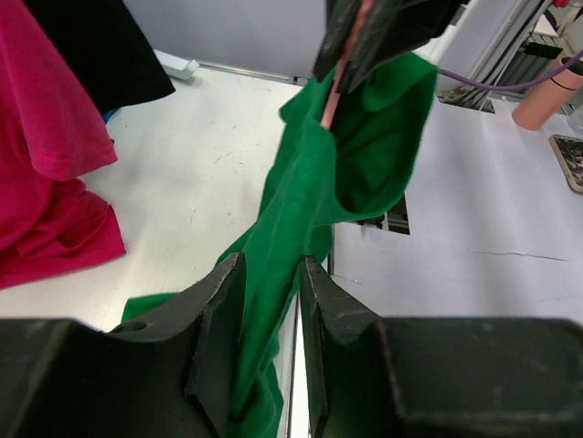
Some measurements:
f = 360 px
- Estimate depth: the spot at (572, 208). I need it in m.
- Approx. 0.656 meters
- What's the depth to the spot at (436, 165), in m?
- Approx. 0.657 meters
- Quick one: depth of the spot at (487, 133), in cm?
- Approx. 73.8 centimeters
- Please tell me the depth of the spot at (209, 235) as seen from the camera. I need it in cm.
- Approx. 49.0 centimeters
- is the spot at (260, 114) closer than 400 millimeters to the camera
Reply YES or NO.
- NO
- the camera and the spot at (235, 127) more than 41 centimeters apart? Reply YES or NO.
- YES
